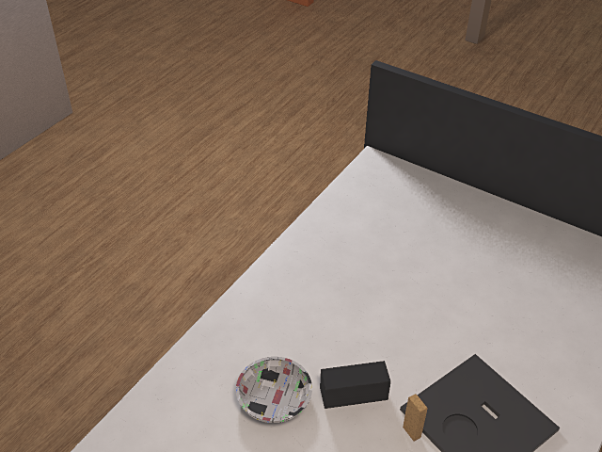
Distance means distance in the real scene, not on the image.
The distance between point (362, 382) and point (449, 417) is 143 millimeters.
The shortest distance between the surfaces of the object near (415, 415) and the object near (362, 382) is 50 millimeters.
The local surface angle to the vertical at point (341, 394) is 0 degrees.
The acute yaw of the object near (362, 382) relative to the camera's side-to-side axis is 9 degrees.
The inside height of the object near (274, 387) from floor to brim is 20 millimeters.
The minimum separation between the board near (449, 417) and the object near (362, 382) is 24 millimeters.
